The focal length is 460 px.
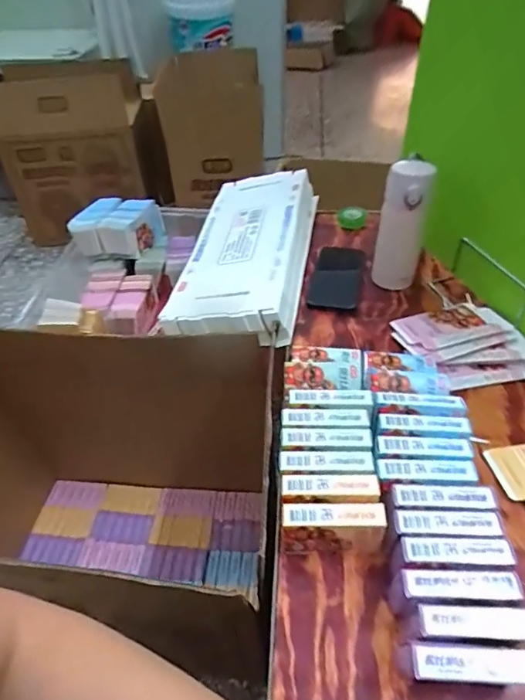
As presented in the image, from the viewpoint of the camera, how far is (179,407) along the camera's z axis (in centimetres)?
92.4

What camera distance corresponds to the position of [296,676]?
0.389 meters

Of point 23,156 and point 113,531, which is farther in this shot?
point 23,156

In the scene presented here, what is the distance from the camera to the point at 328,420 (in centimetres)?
49.3

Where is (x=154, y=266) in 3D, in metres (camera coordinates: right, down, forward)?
(-0.218, -0.168, 0.937)

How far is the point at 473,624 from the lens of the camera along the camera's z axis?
353 millimetres

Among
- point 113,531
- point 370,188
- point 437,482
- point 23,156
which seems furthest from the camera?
point 23,156

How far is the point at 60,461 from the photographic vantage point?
106.9 cm

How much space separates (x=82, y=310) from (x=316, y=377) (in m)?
0.429

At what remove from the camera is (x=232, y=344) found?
2.265 feet

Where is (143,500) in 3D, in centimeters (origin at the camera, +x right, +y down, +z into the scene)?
(-27.6, 35.0, 107.8)

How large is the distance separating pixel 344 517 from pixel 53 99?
1.848 metres

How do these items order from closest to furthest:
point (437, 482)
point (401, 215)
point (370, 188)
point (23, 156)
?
point (437, 482)
point (401, 215)
point (370, 188)
point (23, 156)

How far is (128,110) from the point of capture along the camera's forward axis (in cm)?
174.7

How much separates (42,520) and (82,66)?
1.493 m

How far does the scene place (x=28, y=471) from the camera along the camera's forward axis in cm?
107.5

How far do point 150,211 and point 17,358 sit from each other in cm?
38.6

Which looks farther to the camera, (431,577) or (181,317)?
(181,317)

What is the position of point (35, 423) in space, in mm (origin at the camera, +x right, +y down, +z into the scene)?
(-477, 155, 975)

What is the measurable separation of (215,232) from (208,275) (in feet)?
0.422

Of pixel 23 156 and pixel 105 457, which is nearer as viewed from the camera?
pixel 105 457

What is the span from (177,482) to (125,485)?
0.126 meters

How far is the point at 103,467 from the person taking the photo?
108.4cm
